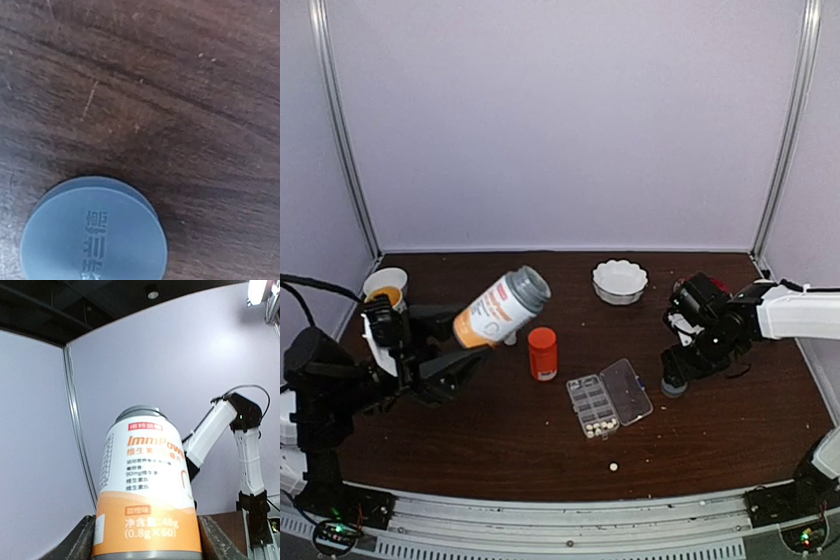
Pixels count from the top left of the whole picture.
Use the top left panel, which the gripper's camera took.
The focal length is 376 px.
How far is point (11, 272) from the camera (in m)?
0.14
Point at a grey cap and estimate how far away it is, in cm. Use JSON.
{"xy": [94, 245], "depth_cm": 12.1}
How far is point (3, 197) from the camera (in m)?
0.14
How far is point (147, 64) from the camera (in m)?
0.14
